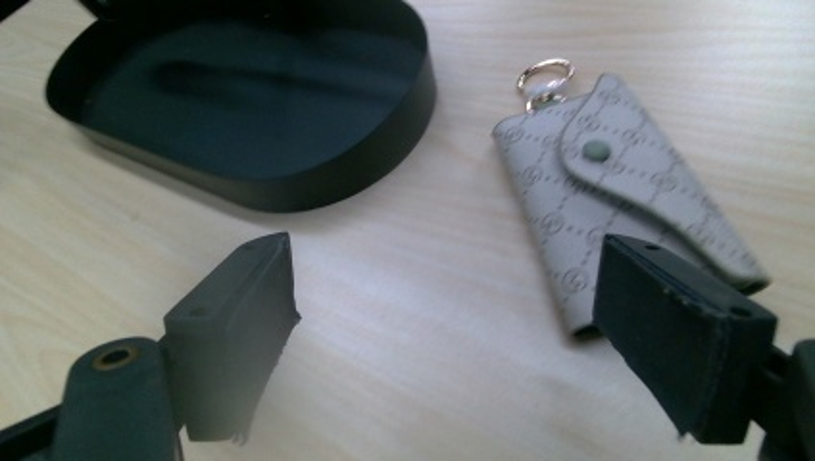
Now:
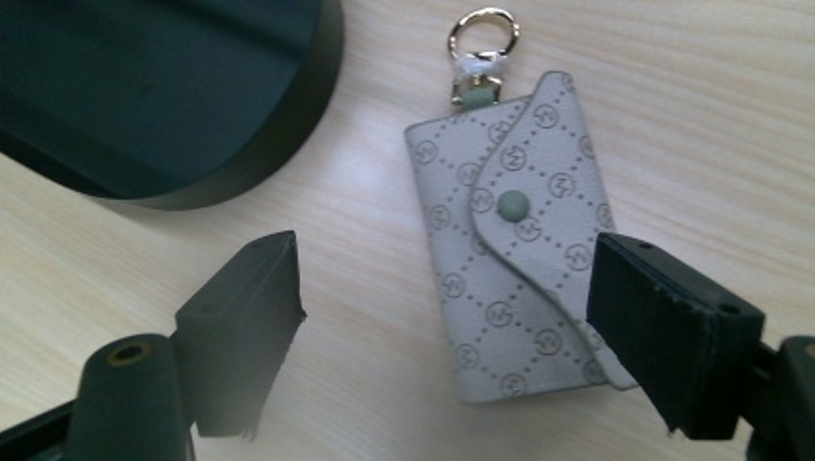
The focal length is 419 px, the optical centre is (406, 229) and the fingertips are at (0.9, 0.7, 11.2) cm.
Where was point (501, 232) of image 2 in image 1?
[590, 168]
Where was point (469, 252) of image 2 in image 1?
[563, 194]
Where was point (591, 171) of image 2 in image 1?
[655, 129]
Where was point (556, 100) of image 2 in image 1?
[615, 88]
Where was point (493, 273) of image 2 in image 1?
[588, 206]
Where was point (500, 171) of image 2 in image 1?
[580, 132]
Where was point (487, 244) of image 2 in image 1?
[579, 179]
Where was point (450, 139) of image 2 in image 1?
[533, 124]
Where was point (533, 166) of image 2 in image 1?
[606, 126]
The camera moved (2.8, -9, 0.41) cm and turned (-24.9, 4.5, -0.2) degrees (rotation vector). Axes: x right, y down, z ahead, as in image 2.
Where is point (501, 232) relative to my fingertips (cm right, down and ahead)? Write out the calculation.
Same point in image 1: (590, 168)
Lens distortion: small
Corrected for the turn = (590, 168) rotated by (24.9, -4.5, 0.2) degrees = (581, -38)
Parallax in y = -38 − 232 = -270 px
Pixels from centre = -38 − 229 = -267 px
Depth = (focal length × move down − pixels from centre × move ahead) ÷ parallax = (419 × (-9) − (-267) × 0.41) ÷ (-270) = (-3771 − (-109.47)) ÷ (-270) = -3661.53 ÷ (-270) = 13.6 cm
Right of the camera = (x − centre x) × depth ÷ focal length = (501 − 406) × 13.6 ÷ 419 = 3.1 cm
Down from the camera = (y − centre y) × depth ÷ focal length = (232 − 229) × 13.6 ÷ 419 = 0.1 cm
From the fingertips = (right, down, depth) − fingertips = (3.1, 0.1, 13.6) − (0.9, 0.7, 11.2) = (2.2, -0.6, 2.4) cm
Would the fingertips close on that exact spot? no
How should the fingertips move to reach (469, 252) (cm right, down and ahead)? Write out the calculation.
Same point in image 1: (563, 194)
Lens distortion: small
Corrected for the turn = (563, 194) rotated by (24.9, -4.5, 0.2) degrees = (546, -5)
Parallax in y = -5 − 252 = -257 px
Pixels from centre = -5 − 229 = -234 px
Depth = (focal length × move down − pixels from centre × move ahead) ÷ parallax = (419 × (-9) − (-234) × 0.41) ÷ (-257) = (-3771 − (-95.94)) ÷ (-257) = -3675.06 ÷ (-257) = 14.3 cm
Right of the camera = (x − centre x) × depth ÷ focal length = (469 − 406) × 14.3 ÷ 419 = 2.2 cm
Down from the camera = (y − centre y) × depth ÷ focal length = (252 − 229) × 14.3 ÷ 419 = 0.8 cm
From the fingertips = (right, down, depth) − fingertips = (2.2, 0.8, 14.3) − (0.9, 0.7, 11.2) = (1.3, 0.1, 3.1) cm
Would the fingertips close on that exact spot? no
